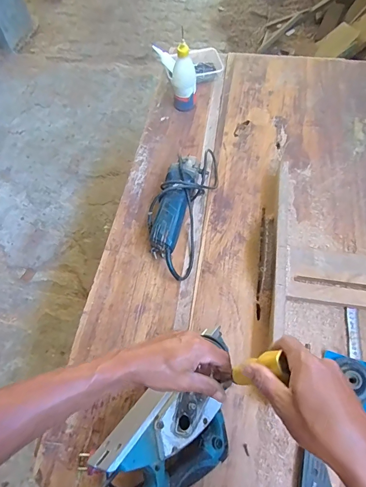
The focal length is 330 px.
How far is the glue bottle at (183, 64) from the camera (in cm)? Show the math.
Opposite edges: (182, 26), (181, 111)
Real size ≈ 22.8 cm
Size in the image = √((182 - 181)² + (111 - 26)²) = 85 px
Distance = focal length × real size / size in the image = 330 × 22.8 / 85 = 88.5 cm
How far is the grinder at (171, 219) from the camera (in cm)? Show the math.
Opposite edges: (210, 149), (172, 275)
Real size ≈ 31.1 cm
Size in the image = √((210 - 172)² + (275 - 149)²) = 132 px
Distance = focal length × real size / size in the image = 330 × 31.1 / 132 = 77.8 cm
